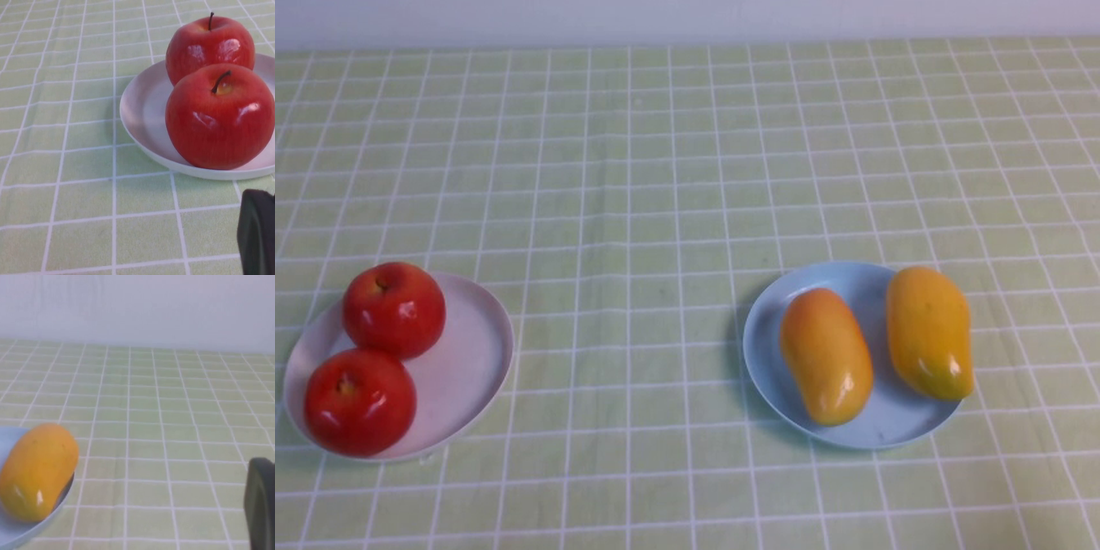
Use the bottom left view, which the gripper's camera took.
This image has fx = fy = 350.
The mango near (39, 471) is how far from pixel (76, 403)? The segment joining pixel (76, 403) and the mango near (39, 471) has a length of 22.6 cm.
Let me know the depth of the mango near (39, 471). The mango near (39, 471) is at a depth of 32.5 cm.
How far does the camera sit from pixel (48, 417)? The picture puts pixel (48, 417) at a depth of 50.0 cm.
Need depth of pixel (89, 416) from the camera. Pixel (89, 416) appears at a camera distance of 50.8 cm.
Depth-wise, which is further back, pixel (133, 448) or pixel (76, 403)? Of pixel (133, 448) and pixel (76, 403), the camera is farther from pixel (76, 403).
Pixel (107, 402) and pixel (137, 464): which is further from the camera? Checking pixel (107, 402) against pixel (137, 464), the farther from the camera turns out to be pixel (107, 402).
